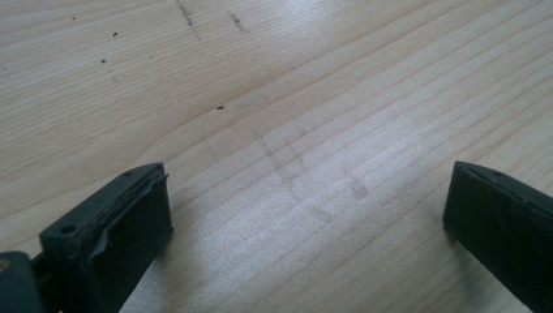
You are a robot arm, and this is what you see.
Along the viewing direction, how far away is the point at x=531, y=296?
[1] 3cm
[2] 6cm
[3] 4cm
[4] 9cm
[2] 6cm

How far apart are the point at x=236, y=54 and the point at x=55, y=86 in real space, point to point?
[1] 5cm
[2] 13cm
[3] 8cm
[3] 8cm

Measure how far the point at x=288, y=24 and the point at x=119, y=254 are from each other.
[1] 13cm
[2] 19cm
[1] 13cm

